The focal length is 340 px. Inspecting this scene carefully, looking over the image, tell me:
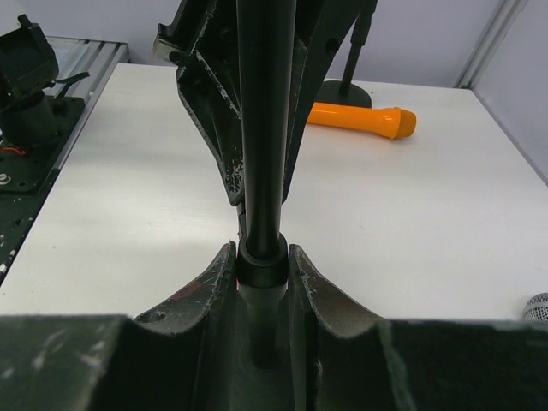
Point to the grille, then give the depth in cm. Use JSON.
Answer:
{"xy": [539, 308], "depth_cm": 32.7}

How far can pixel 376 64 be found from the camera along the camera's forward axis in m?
0.715

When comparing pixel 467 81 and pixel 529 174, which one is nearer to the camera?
pixel 529 174

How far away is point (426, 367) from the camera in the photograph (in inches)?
1.24

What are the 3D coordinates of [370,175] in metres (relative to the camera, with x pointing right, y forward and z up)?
(0.139, 0.484, 0.048)

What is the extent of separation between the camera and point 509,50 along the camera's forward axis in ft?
2.088

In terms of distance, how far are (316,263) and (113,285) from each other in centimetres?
21.4

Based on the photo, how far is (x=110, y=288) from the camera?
1.089 feet

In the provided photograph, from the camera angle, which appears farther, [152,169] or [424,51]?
[424,51]

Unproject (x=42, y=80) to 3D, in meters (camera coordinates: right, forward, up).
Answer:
(-0.267, 0.382, 0.148)

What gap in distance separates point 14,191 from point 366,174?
0.448 meters

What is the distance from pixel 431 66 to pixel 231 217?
1.966ft

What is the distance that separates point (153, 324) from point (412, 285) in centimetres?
35.8

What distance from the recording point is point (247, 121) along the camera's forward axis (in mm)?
79

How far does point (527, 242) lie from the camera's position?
43.0 centimetres

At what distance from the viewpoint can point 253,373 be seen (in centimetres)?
22.4

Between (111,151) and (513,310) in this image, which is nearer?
(513,310)

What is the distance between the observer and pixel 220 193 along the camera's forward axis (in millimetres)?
430
